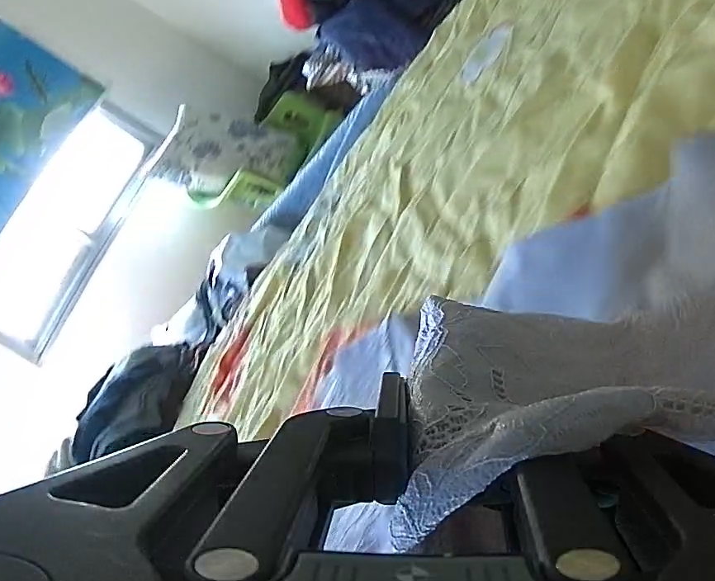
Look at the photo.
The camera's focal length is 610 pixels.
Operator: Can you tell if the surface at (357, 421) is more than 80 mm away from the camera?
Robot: Yes.
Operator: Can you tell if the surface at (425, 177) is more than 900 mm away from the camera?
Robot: No.
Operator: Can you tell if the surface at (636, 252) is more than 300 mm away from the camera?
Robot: No.
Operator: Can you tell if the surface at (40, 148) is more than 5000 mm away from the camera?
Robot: No.
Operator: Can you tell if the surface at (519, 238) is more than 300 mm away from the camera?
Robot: No.
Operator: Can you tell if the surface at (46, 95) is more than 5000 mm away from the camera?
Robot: No.
